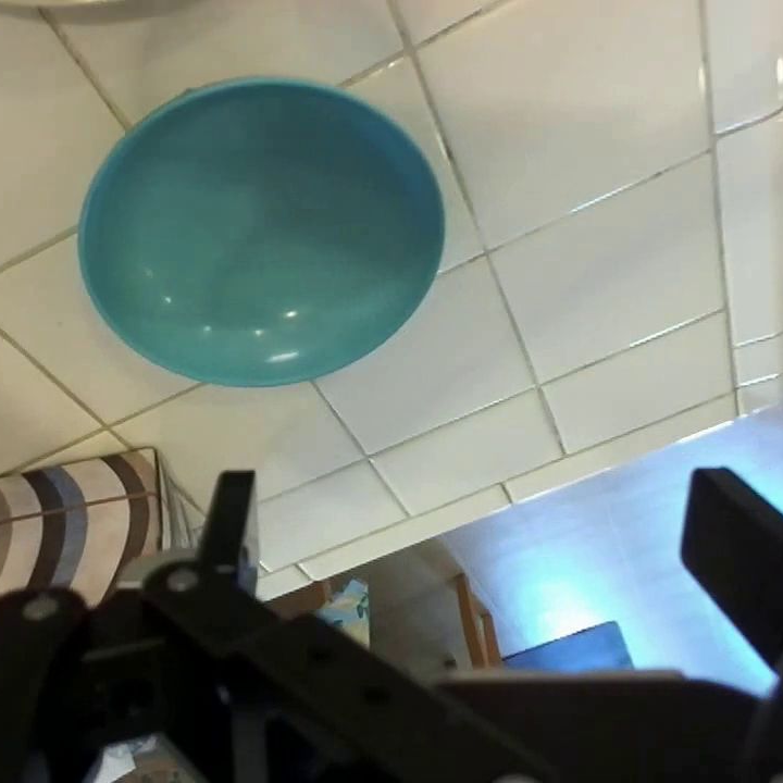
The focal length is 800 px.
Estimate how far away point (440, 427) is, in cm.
48.2
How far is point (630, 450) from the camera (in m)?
0.526
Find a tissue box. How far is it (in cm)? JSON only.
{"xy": [58, 523], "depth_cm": 42.0}
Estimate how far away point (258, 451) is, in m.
0.472
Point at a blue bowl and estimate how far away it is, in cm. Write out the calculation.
Pixel: (260, 221)
Edge pixels: (79, 232), (443, 232)
Span in the image = 443 - 79 = 364 px
Real span ≈ 14.1 cm
Depth = focal length * real span / span in the image = 800 * 14.1 / 364 = 31.0 cm
